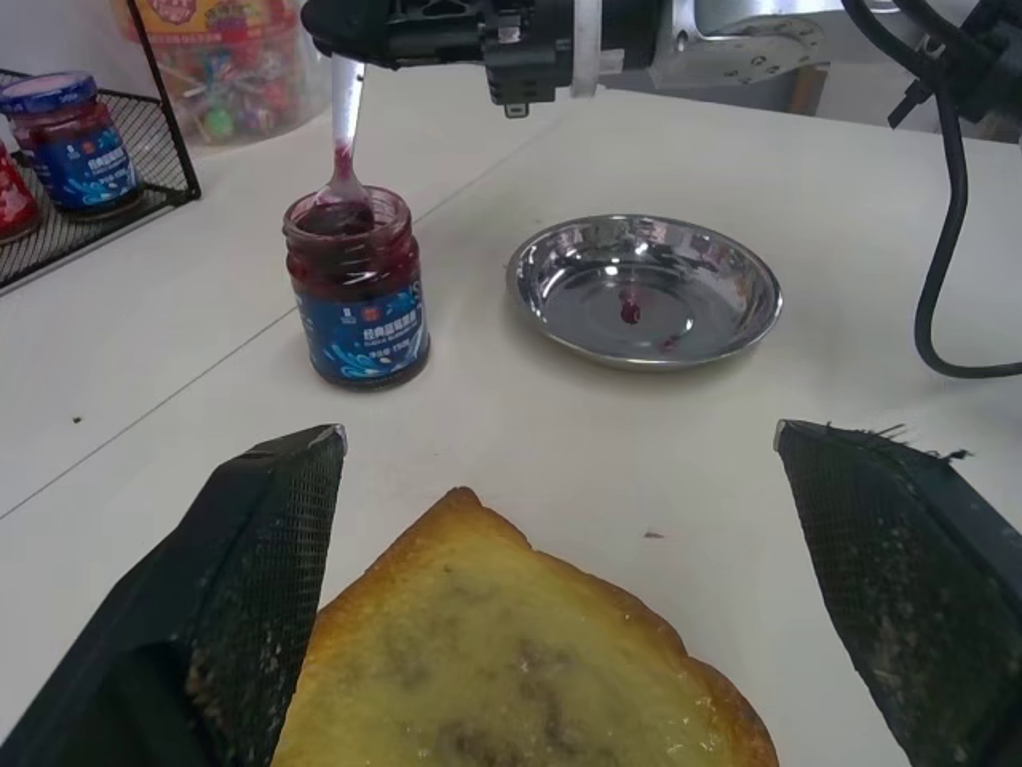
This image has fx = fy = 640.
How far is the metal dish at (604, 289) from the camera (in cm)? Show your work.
Actual span ≈ 13.9 cm
Edges: (507, 282), (781, 303)
Span in the image = sqrt((781 - 507)^2 + (303 - 282)^2) = 275 px
Depth = focal length * actual span / span in the image = 640 * 13.9 / 275 = 32.3 cm
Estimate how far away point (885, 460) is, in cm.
7.6
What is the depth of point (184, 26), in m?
0.482
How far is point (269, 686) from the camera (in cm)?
7.0
